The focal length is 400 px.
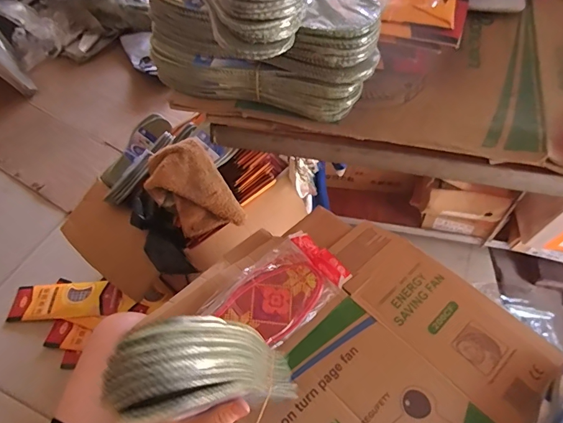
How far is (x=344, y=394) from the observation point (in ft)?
1.609

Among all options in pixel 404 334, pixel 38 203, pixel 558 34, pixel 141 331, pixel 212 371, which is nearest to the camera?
pixel 141 331

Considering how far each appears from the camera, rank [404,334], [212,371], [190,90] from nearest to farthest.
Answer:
[212,371] < [190,90] < [404,334]

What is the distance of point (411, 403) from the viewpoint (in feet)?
1.598

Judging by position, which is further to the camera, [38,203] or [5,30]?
[5,30]

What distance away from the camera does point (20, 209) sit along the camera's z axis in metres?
1.203

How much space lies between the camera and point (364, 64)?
0.348 m

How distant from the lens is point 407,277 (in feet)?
1.966

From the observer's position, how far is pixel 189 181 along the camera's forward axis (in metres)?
0.772

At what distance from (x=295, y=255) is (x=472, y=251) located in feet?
2.771

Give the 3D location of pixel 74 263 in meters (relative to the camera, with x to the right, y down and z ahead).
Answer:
(-0.604, 0.152, 1.131)

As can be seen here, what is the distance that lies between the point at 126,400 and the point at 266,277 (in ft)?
1.076

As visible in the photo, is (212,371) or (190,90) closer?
(212,371)

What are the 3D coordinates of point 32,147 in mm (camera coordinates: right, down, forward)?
(-907, -234, 1418)

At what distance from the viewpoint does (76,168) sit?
1.409 m

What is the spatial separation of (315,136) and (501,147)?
0.547 ft

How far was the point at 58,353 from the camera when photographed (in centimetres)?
95.5

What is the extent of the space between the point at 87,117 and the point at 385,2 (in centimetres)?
136.8

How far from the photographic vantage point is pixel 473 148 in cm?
37.3

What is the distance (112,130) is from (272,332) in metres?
1.247

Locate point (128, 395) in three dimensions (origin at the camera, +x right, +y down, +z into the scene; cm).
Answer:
(-9.1, 10.9, 22.9)

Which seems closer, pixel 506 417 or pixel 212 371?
pixel 212 371

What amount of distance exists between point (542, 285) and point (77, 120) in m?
1.650
